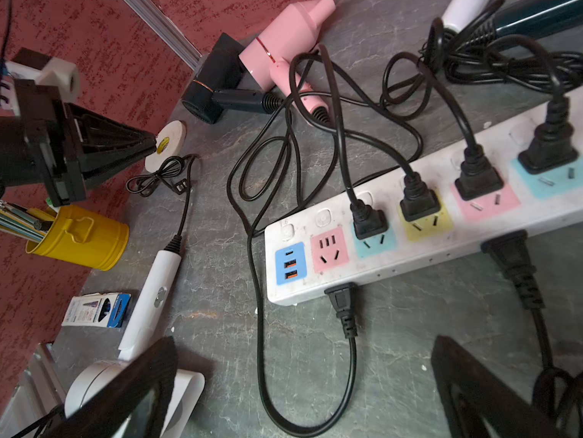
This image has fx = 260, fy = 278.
Q: Which way and how far, horizontally and vertically, to line the fingers up with the black plug at 549,152 (m)? Return JSON. Positive means left and up.
A: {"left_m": -0.153, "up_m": 0.045}
Q: In gripper coordinates, how is the power strip offset from the fingertips (m)? Return JSON. Count left and up and forward as positive.
A: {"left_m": -0.157, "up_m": 0.019, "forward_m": 0.091}
Q: Gripper needs to go left or right to reach the free pink socket at 330,254? Return JSON.
A: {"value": "right"}
Q: Give the along-axis distance from the fingertip plane to the free pink socket at 330,254. [m] Return JSON.
A: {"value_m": 0.127}
